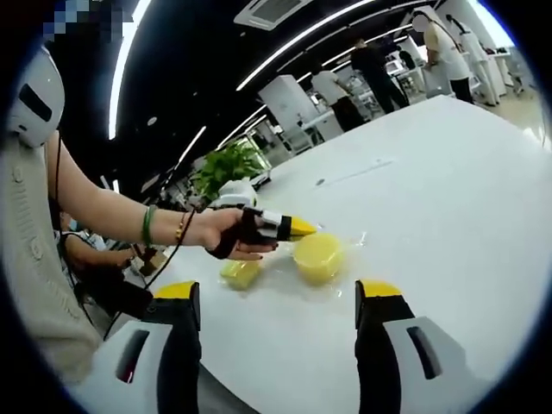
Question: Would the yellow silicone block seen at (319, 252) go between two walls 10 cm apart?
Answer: Yep.

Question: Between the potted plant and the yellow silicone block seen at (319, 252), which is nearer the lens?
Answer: yellow silicone block

